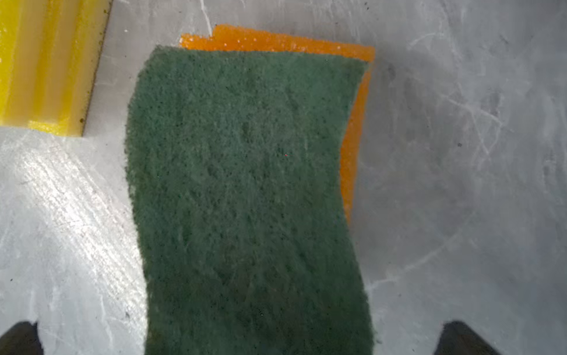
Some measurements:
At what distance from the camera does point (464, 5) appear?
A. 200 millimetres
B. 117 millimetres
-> A
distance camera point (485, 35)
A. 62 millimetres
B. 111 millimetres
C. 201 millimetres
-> C
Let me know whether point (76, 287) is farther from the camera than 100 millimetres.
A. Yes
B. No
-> A
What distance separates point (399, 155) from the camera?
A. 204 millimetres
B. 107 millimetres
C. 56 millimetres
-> A
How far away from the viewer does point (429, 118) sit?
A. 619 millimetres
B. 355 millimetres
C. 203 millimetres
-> C
